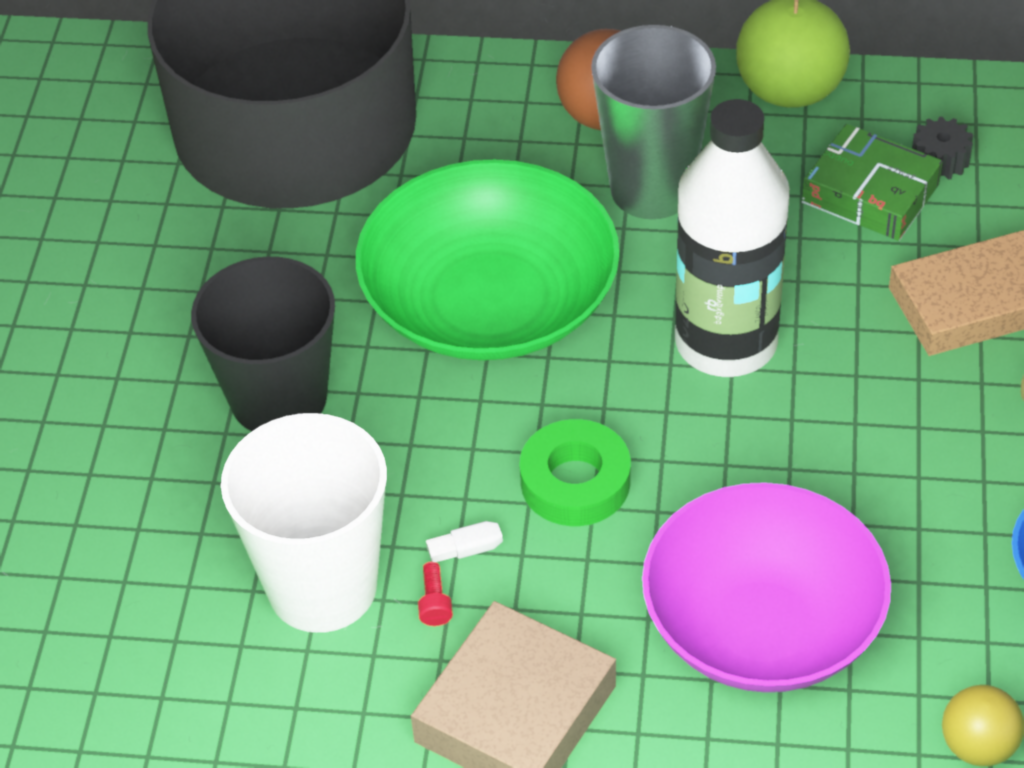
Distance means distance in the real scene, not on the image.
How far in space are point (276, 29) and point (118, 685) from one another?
529mm

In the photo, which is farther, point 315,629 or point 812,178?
point 812,178

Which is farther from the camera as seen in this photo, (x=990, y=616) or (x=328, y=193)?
(x=328, y=193)

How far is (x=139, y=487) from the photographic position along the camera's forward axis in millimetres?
1395

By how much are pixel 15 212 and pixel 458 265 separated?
29.8 cm

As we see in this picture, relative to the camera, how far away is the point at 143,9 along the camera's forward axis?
2.01 meters

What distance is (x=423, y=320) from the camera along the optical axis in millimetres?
1464

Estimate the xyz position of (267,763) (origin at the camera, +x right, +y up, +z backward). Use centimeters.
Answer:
(-13.2, -20.4, -127.1)

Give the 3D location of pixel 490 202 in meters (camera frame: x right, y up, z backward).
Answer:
(-0.014, 0.116, -1.509)

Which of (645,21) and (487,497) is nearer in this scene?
(487,497)

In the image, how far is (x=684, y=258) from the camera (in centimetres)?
137.8

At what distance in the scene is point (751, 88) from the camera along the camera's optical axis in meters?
1.56

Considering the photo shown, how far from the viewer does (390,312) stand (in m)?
1.45

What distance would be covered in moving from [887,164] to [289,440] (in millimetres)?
454

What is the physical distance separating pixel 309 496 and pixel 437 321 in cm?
18.1

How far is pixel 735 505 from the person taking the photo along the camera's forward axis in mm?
1330

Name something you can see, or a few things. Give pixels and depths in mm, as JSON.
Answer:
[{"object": "bolt", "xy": [433, 598], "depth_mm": 1313}]

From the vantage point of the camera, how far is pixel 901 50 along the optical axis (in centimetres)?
195.2
